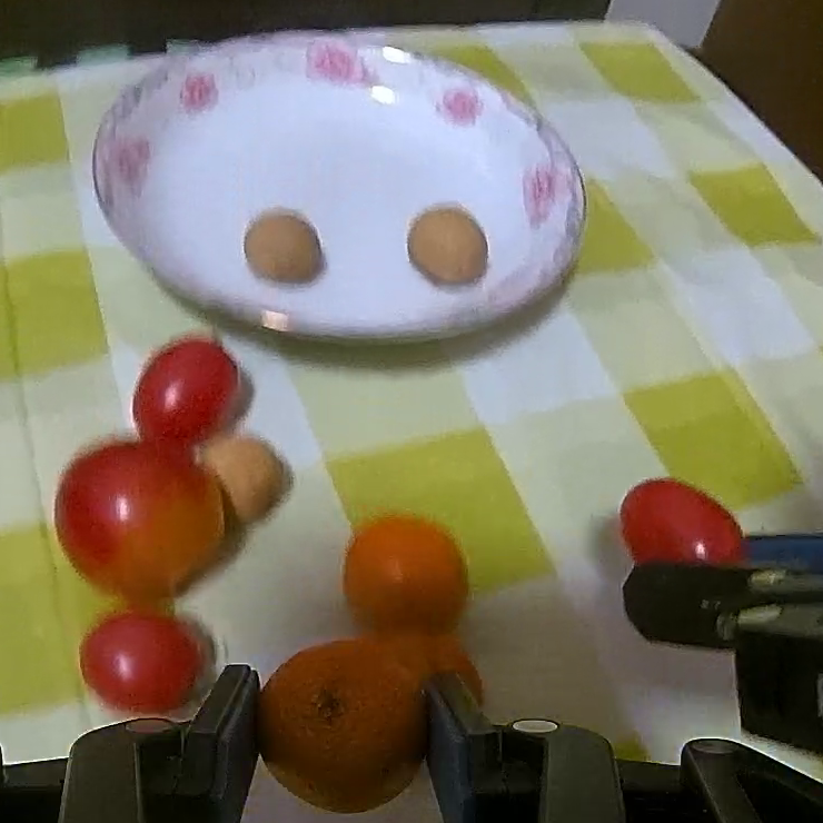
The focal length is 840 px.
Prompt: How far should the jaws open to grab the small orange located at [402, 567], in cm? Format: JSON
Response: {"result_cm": 3.2}

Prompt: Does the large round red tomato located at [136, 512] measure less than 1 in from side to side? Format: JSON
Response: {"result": false}

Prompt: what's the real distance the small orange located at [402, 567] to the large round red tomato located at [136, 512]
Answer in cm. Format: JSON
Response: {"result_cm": 6.8}

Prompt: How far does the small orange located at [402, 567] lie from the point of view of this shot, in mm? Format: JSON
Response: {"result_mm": 212}

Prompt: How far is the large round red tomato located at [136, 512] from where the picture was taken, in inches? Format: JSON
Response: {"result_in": 7.8}

